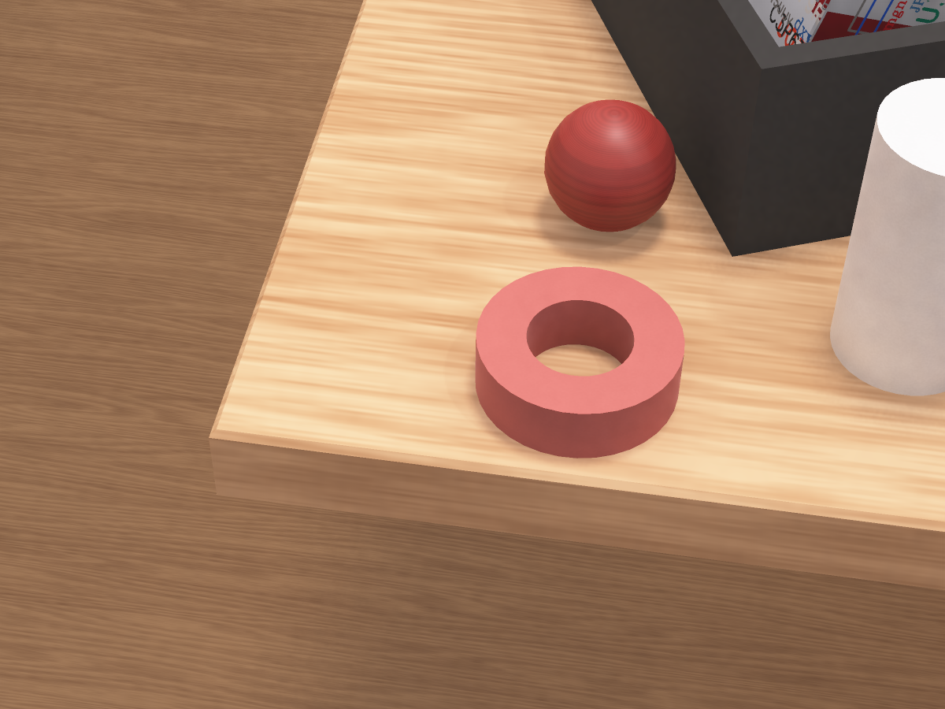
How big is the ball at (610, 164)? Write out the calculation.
Actual size ≈ 4.2 cm
Opposite edges: (563, 212), (656, 119)
Size in the image = sqrt((656 - 563)^2 + (212 - 119)^2) = 132 px
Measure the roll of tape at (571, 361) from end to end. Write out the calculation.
Actual size ≈ 6.0 cm
Opposite edges: (476, 360), (682, 364)
Size in the image = sqrt((682 - 476)^2 + (364 - 360)^2) = 206 px
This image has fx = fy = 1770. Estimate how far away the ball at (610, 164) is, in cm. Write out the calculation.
Distance from the camera = focal length * actual size / size in the image = 1770 * 4.2 / 132 = 56.3 cm
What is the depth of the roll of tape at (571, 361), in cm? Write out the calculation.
Distance from the camera = focal length * actual size / size in the image = 1770 * 6.0 / 206 = 51.6 cm
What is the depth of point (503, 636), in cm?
124.8
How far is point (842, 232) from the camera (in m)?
0.584
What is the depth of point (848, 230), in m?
0.585
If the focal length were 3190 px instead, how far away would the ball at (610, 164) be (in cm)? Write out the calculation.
Distance from the camera = focal length * actual size / size in the image = 3190 * 4.2 / 132 = 101.5 cm
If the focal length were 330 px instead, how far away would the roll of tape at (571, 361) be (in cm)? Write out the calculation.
Distance from the camera = focal length * actual size / size in the image = 330 * 6.0 / 206 = 9.6 cm
